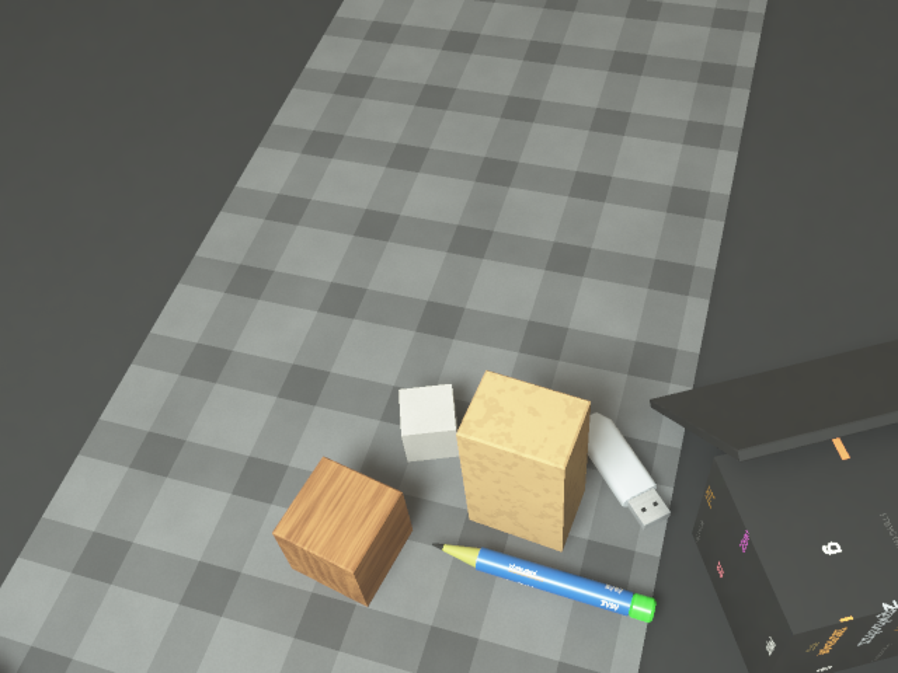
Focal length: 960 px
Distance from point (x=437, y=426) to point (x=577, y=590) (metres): 0.083 metres
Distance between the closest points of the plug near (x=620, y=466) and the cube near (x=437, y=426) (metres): 0.049 metres
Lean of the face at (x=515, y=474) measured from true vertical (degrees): 0 degrees
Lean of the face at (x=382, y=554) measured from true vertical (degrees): 0 degrees
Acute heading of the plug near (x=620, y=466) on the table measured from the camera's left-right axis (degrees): 64 degrees
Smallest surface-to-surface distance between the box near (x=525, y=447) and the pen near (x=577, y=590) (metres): 0.009 metres
